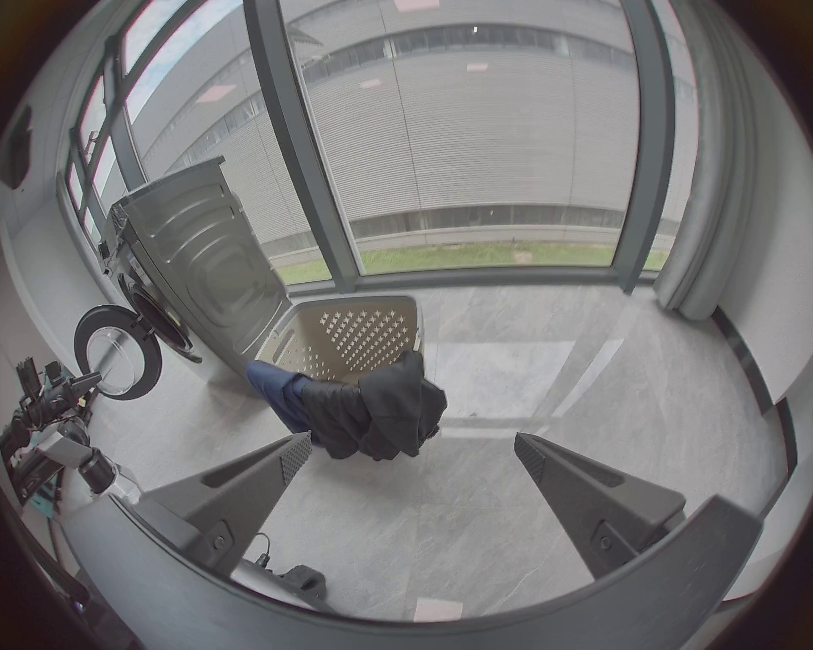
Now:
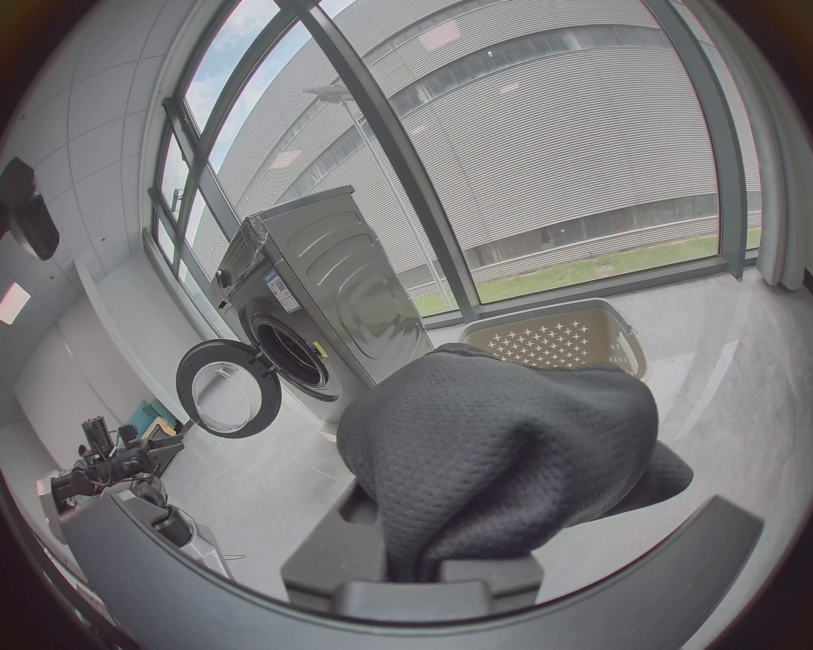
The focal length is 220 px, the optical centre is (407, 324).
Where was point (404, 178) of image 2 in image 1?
[285, 145]
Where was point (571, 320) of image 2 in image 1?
[388, 309]
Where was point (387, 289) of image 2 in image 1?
[244, 259]
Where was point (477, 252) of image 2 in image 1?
[357, 224]
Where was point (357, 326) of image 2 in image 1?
[207, 297]
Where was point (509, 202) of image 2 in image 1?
[392, 179]
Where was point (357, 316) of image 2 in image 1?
[207, 287]
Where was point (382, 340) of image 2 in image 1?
[233, 308]
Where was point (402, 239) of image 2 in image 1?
[287, 203]
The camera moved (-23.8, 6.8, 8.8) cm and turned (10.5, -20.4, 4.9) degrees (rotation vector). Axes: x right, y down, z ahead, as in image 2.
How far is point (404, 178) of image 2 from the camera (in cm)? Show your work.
Same point in image 1: (285, 145)
Lens distortion: too large to triangulate
Depth ≈ 78.8 cm
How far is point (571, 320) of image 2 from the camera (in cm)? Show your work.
Same point in image 1: (388, 309)
Lens distortion: too large to triangulate
Depth ≈ 44.5 cm
